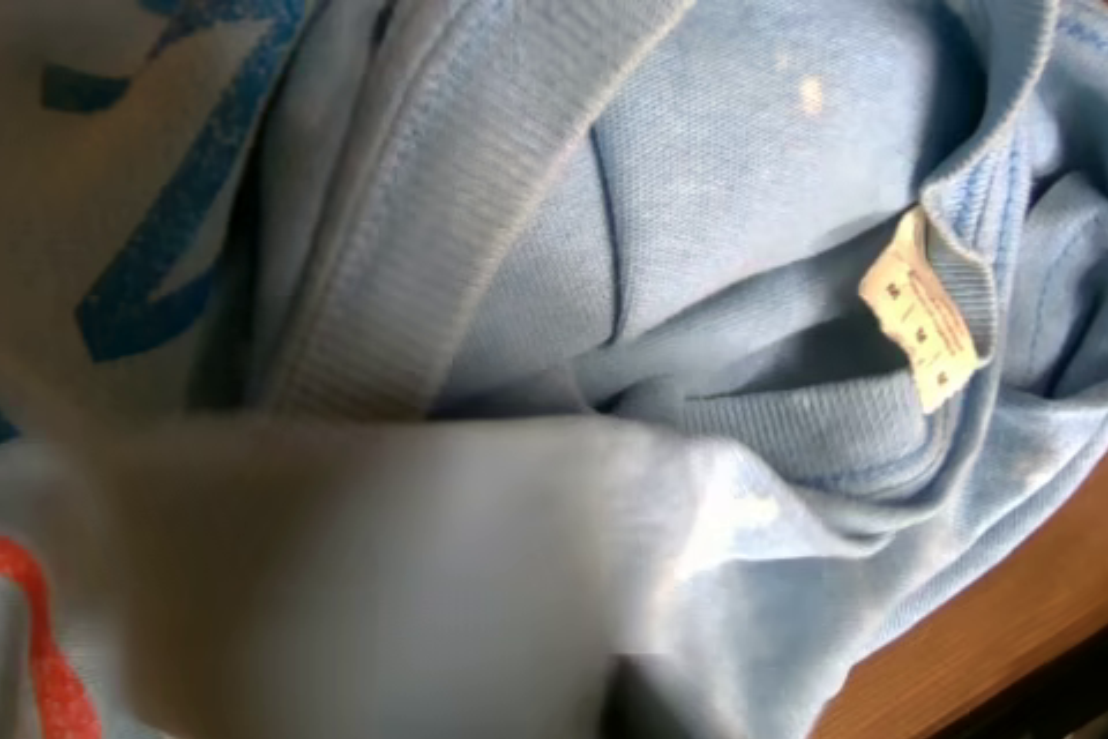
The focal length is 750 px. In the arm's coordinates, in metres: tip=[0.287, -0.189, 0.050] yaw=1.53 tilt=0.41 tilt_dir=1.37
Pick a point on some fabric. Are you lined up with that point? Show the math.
Fabric: pixel (543, 220)
Where the gripper would land: (522, 682)
Gap right in the picture ≈ 0.011 m
Gap up in the picture ≈ 0.052 m
Picture right, in the arm's axes = (cos(yaw), sin(yaw)) = (cos(1.53), sin(1.53)) = (0.041, 0.999)
Picture up, in the arm's axes = (-sin(yaw), cos(yaw)) = (-0.999, 0.041)
Move = gap right · picture right + gap up · picture up = 0.011 · (0.041, 0.999) + 0.052 · (-0.999, 0.041) = (-0.051, 0.013) m
Target = tip + move = (0.287, -0.189) + (-0.051, 0.013) = (0.236, -0.176) m
Distance to move = √((-0.051)² + 0.013²) = 0.053 m
Lined up (within 0.02 m)? 0.053 ≥ 0.02, so no
